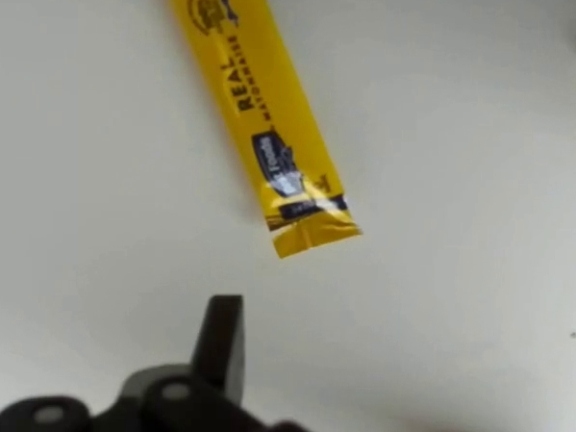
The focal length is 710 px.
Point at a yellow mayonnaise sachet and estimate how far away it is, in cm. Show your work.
Pixel: (251, 83)
Edges: (210, 93), (291, 62)
Span in pixels = sqrt((291 - 210)^2 + (93 - 62)^2) = 87 px
Actual span ≈ 2.5 cm
Distance = focal length * actual span / span in pixels = 710 * 2.5 / 87 = 20.4 cm
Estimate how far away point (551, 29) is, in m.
0.20
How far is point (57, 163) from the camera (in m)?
0.23
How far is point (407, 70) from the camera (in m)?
0.21
